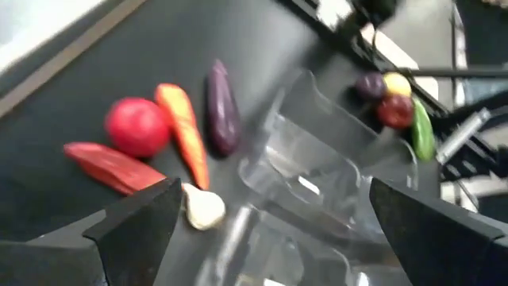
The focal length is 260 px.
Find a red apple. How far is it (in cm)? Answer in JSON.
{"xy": [136, 125], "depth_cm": 28.7}
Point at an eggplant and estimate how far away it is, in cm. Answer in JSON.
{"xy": [225, 124], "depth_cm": 36.6}
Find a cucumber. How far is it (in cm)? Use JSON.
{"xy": [424, 141], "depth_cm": 58.4}
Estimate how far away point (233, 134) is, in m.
0.369
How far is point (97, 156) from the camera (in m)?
0.281
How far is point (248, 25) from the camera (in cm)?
50.6
